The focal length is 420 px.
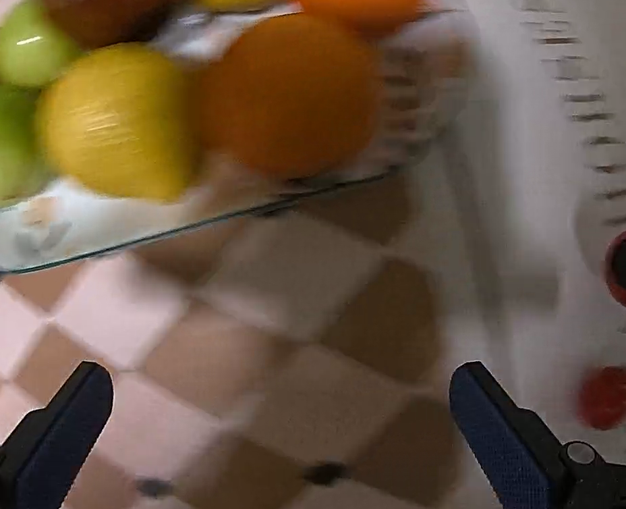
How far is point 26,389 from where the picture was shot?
172 mm

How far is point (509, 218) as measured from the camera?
0.170 metres

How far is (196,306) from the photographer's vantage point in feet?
0.567

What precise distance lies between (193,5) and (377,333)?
161 mm

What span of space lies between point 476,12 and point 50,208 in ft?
0.798

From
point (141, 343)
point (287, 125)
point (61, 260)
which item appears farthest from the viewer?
point (141, 343)

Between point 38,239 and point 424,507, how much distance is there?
218mm

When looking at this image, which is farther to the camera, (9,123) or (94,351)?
(94,351)

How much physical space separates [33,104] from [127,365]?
129 mm

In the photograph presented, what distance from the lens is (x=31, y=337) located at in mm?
175

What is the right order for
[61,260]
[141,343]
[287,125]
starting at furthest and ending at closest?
[141,343] > [61,260] > [287,125]

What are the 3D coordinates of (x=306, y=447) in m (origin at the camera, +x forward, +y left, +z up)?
(0.164, 0.002, -0.083)

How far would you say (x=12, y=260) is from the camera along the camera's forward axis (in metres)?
0.154

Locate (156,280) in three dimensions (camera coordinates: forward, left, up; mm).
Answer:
(175, 70, -12)

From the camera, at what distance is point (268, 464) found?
0.538 ft

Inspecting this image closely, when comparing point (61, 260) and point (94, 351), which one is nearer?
point (61, 260)

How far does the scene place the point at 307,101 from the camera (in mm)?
122

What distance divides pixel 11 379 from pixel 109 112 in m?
0.160

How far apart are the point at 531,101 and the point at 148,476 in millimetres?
260

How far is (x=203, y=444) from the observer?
166mm

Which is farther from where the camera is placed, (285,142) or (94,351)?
(94,351)

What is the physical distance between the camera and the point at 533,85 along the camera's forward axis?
0.176 meters

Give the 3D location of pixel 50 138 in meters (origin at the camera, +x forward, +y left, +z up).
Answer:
(0.122, 0.093, 0.041)
